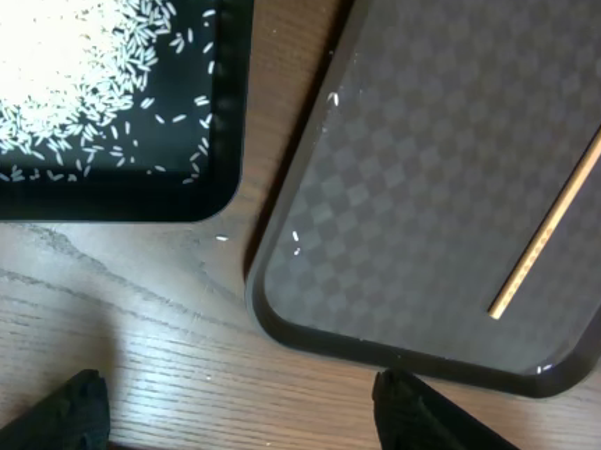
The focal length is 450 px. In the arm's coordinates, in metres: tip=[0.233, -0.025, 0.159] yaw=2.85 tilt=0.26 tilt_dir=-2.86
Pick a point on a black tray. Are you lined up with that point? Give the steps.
Black tray: at (69, 197)
Where the gripper would land: (174, 213)
Gap right in the picture ~ -0.052 m
Gap up in the picture ~ 0.006 m
Picture right, in the arm's axes = (cos(yaw), sin(yaw)) = (cos(2.85), sin(2.85)) = (-0.958, 0.287)
Picture up, in the arm's axes = (-sin(yaw), cos(yaw)) = (-0.287, -0.958)
Move = gap right * picture right + gap up * picture up = -0.052 * (-0.958, 0.287) + 0.006 * (-0.287, -0.958) = (0.048, -0.021) m
Target = tip + move = (0.233, -0.025) + (0.048, -0.021) = (0.281, -0.046) m
Length of the move = sqrt(0.048**2 + (-0.021)**2) = 0.052 m
Lined up (within 0.02 m)? 0.052 >= 0.02, so no
